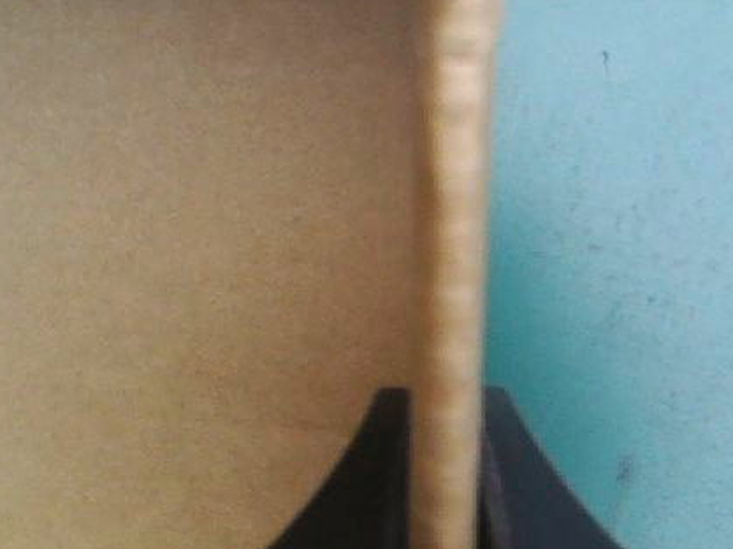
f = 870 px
1. When you look at this photo, can you tell me which of the two, the point at column 621, row 2 or the point at column 373, row 442, is positioned farther away from the camera that took it?
the point at column 621, row 2
